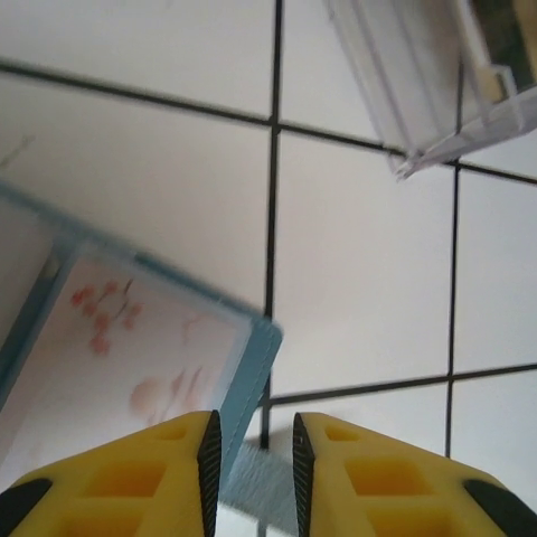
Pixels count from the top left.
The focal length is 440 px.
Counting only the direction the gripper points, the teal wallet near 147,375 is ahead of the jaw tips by 3 cm.
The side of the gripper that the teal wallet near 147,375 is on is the left.
